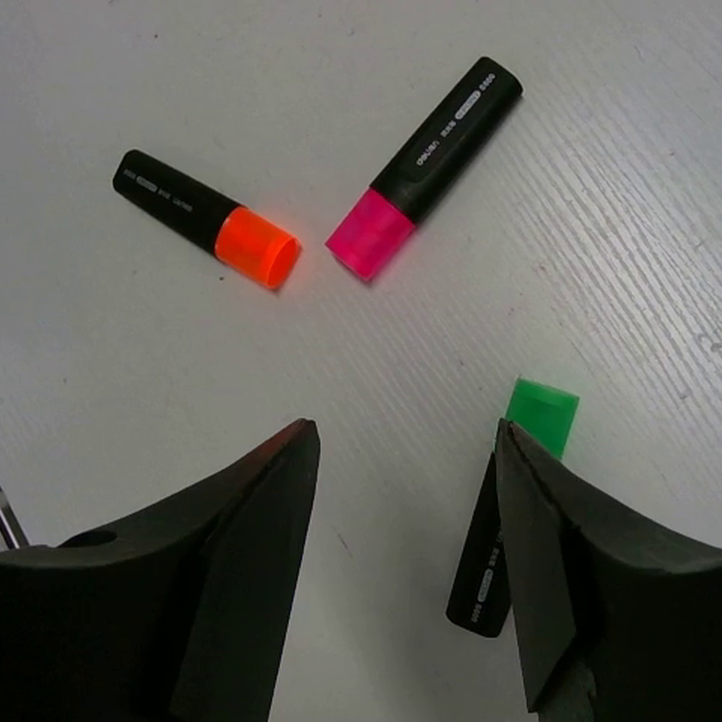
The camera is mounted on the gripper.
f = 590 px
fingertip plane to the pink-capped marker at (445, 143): 0.147 m
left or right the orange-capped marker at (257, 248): left
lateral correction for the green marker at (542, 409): 0.050 m to the right
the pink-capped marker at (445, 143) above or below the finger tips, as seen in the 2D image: above
